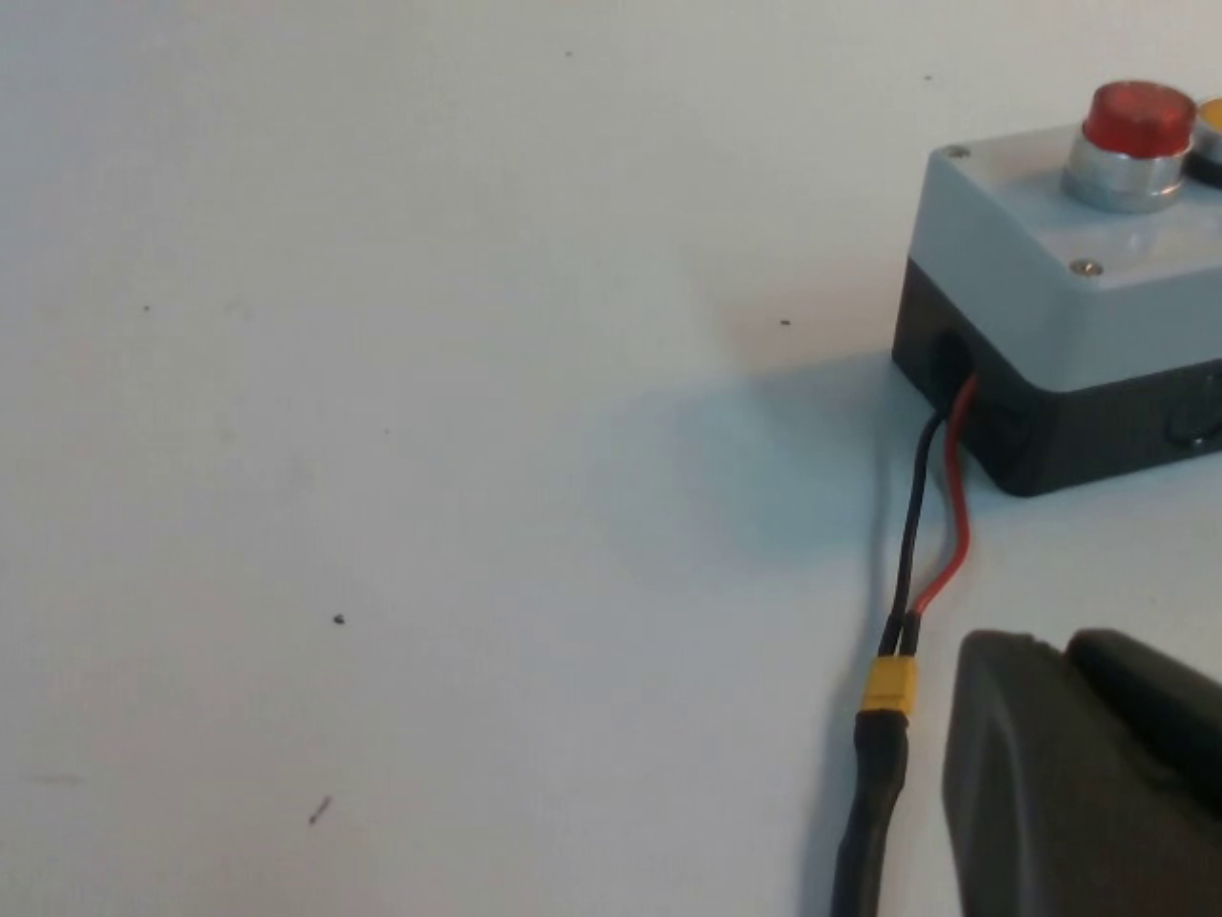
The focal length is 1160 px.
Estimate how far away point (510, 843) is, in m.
0.241
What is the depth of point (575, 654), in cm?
27.7
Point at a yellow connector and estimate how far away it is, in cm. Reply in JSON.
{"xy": [892, 673], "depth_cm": 26.2}
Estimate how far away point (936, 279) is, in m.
0.316
